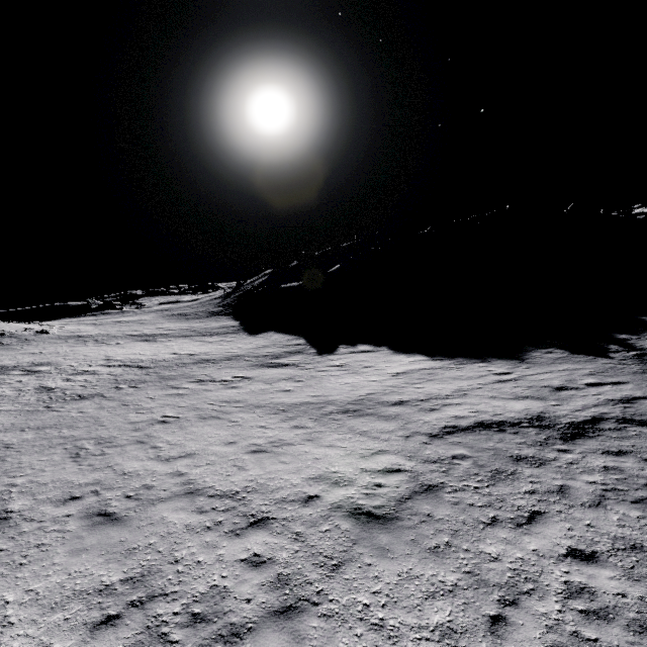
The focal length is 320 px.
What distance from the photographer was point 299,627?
15.8ft

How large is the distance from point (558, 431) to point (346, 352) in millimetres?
14574

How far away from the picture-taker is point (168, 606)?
5195 mm

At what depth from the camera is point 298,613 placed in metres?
5.02

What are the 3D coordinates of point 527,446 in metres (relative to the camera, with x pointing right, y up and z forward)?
(5.86, -3.54, 9.31)

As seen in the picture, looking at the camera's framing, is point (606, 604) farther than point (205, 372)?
No

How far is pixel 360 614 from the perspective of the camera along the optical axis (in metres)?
4.98

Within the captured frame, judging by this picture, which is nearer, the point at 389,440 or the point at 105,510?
the point at 105,510

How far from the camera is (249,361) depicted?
22.8m

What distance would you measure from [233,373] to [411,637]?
16.7 metres

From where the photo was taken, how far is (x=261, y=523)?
6.99 meters

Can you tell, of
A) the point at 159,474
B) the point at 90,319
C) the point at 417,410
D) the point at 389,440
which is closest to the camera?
the point at 159,474

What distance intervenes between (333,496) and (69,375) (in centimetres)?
2050

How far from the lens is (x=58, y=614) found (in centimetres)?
511

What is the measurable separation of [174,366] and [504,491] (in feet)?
67.6

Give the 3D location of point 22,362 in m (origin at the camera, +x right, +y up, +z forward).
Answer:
(-22.63, -2.93, 24.34)

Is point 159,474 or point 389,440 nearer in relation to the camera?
point 159,474

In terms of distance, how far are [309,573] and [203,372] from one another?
1640cm

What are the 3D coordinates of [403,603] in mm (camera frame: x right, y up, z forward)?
(1275, -4435, 5133)

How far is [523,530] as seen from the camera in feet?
21.2

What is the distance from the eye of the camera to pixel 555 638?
4.48 m

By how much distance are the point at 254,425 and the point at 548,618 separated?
9483 mm

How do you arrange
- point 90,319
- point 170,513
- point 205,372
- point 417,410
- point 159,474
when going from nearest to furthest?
point 170,513
point 159,474
point 417,410
point 205,372
point 90,319
